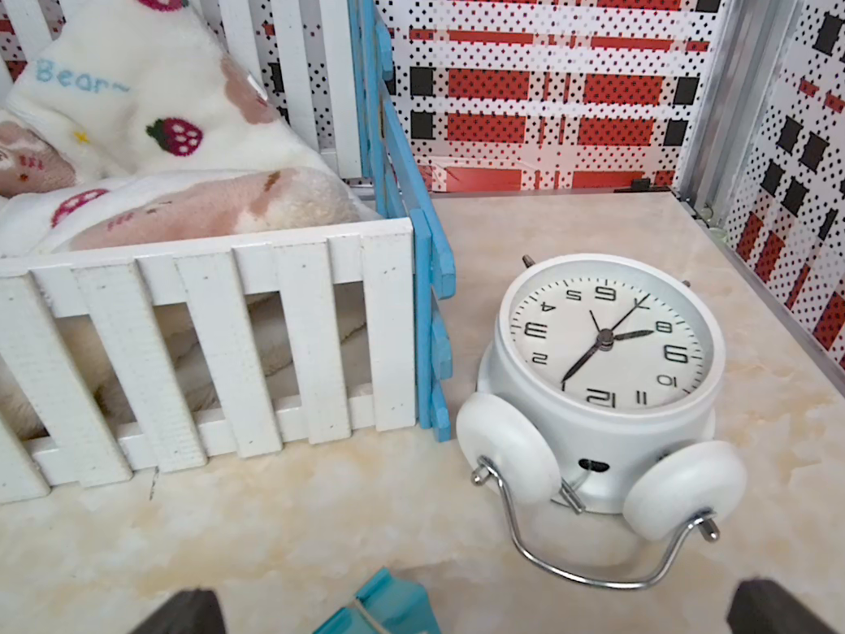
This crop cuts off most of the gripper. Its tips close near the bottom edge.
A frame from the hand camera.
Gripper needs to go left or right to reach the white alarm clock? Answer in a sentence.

Pretty sure it's right.

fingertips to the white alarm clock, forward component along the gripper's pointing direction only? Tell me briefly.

113 millimetres forward.

